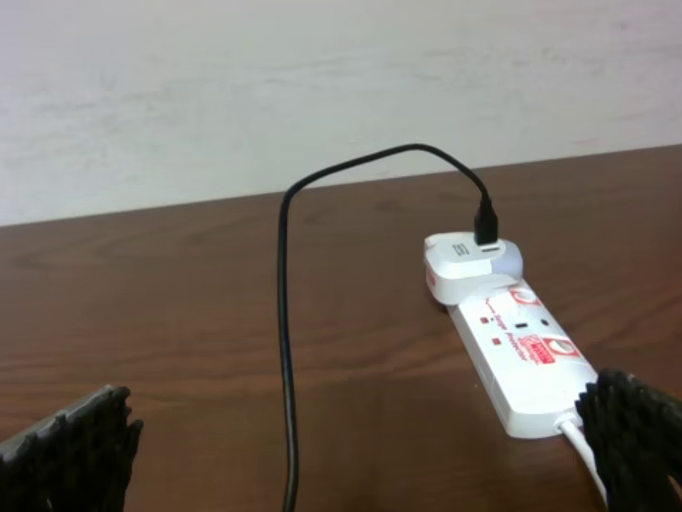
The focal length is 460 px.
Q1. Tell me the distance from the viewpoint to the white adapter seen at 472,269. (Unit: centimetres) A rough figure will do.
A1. 33

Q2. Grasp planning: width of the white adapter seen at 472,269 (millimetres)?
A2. 50

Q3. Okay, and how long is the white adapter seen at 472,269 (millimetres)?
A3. 70

